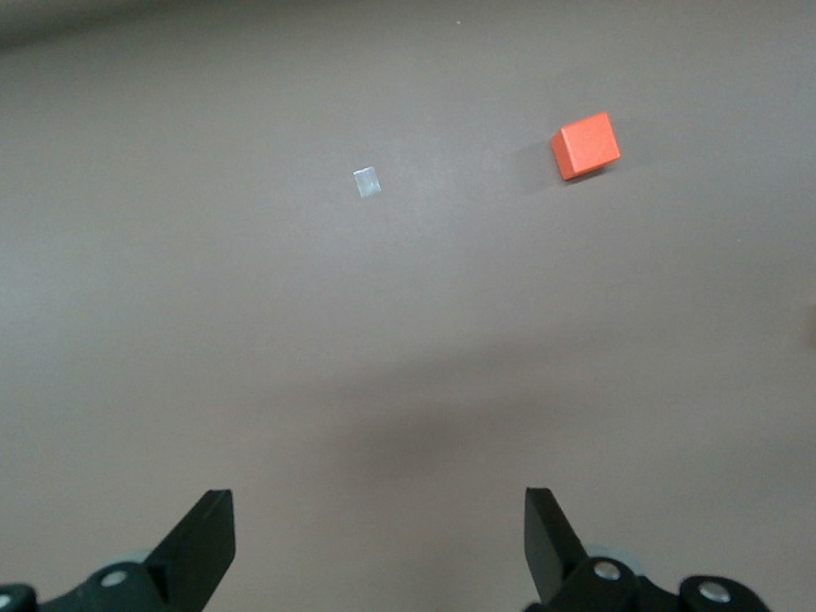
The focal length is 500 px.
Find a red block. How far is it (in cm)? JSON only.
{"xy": [584, 145], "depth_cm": 51.2}
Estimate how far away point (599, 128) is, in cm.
50.9
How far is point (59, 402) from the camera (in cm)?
60.3
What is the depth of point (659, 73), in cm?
54.1
